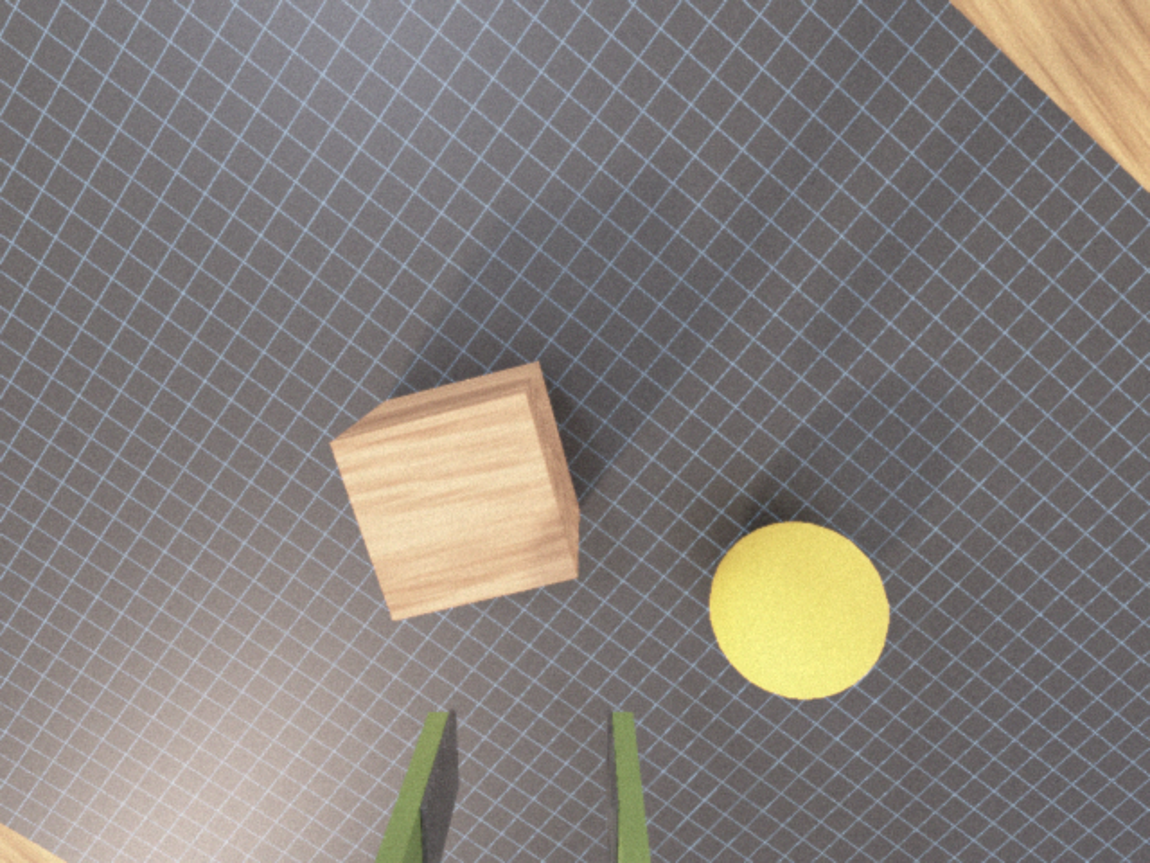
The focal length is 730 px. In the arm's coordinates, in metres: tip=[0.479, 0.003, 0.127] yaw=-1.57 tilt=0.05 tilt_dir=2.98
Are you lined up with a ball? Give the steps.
Ball: pixel (798, 610)
Going straight down, the gripper lands at: (548, 597)
Error right in the picture ≈ 0.058 m
Error up in the picture ≈ 0.018 m
Picture right, in the arm's axes = (cos(yaw), sin(yaw)) = (cos(-1.57), sin(-1.57)) = (0.001, -1.000)
Picture up, in the arm's axes = (-sin(yaw), cos(yaw)) = (1.000, 0.001)
Move = error right × picture right + error up × picture up = 0.058 × (0.001, -1.000) + 0.018 × (1.000, 0.001) = (0.018, -0.058) m
Target = tip + move = (0.479, 0.003) + (0.018, -0.058) = (0.497, -0.055) m
Distance to move = √(0.018² + (-0.058)²) = 0.061 m
Lined up (within 0.02 m)? 0.061 ≥ 0.02, so no
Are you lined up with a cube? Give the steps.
Cube: pixel (462, 491)
Going straight down, the gripper lands at: (548, 597)
Error right in the picture ≈ -0.016 m
Error up in the picture ≈ 0.047 m
Picture right, in the arm's axes = (cos(yaw), sin(yaw)) = (cos(-1.57), sin(-1.57)) = (0.001, -1.000)
Picture up, in the arm's axes = (-sin(yaw), cos(yaw)) = (1.000, 0.001)
Move = error right × picture right + error up × picture up = -0.016 × (0.001, -1.000) + 0.047 × (1.000, 0.001) = (0.047, 0.016) m
Target = tip + move = (0.479, 0.003) + (0.047, 0.016) = (0.526, 0.019) m
Distance to move = √(0.047² + 0.016²) = 0.050 m
Lined up (within 0.02 m)? 0.050 ≥ 0.02, so no
